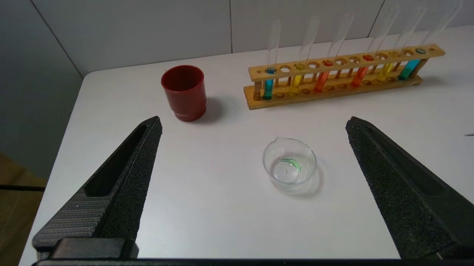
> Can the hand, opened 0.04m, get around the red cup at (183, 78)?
No
